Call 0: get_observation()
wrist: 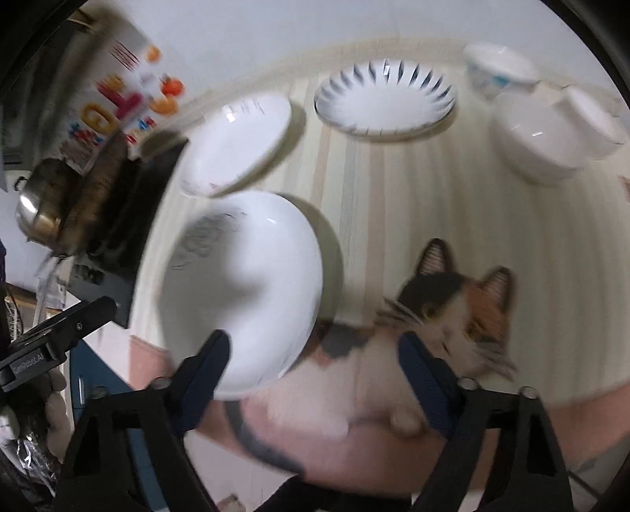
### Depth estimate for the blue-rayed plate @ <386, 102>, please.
~0.246 m

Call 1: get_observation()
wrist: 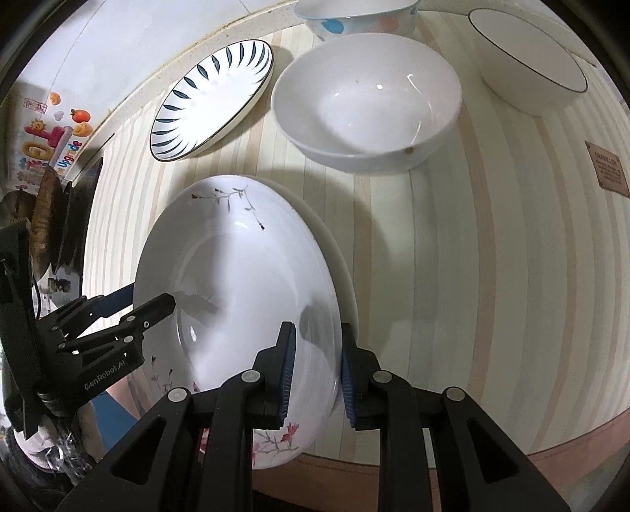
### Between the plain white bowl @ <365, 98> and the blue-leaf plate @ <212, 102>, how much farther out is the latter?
~0.059 m

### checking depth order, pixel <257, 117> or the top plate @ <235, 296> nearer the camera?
The top plate @ <235, 296>

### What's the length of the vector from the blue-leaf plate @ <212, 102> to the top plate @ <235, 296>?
~0.227 m

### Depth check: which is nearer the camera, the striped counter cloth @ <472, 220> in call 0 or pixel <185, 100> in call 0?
The striped counter cloth @ <472, 220> in call 0

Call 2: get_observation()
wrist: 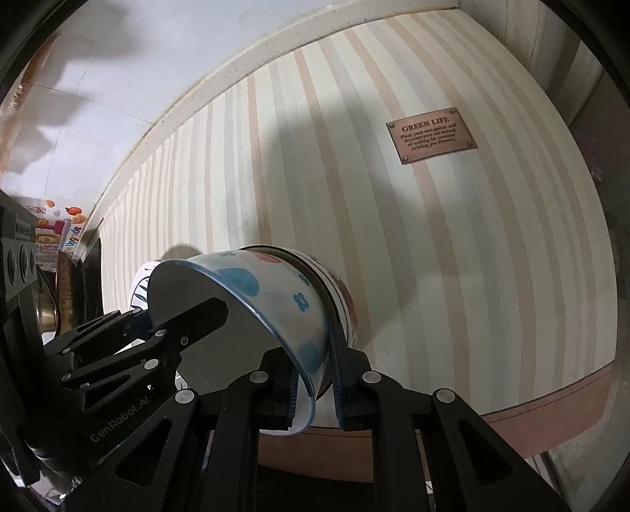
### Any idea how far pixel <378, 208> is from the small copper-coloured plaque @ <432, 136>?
~0.084 m

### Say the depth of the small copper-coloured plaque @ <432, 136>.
~0.168 m

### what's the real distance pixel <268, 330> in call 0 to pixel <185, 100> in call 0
~0.513 m

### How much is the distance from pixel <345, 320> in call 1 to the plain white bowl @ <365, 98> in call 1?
~0.167 m

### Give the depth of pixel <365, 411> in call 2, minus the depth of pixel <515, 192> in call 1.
-0.053 m

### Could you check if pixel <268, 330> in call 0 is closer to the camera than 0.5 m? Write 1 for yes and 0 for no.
1

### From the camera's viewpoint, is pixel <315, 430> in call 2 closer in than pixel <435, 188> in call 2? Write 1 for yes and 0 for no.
0

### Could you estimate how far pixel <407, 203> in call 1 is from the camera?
~0.144 m

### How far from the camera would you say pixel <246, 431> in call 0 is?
~0.195 m

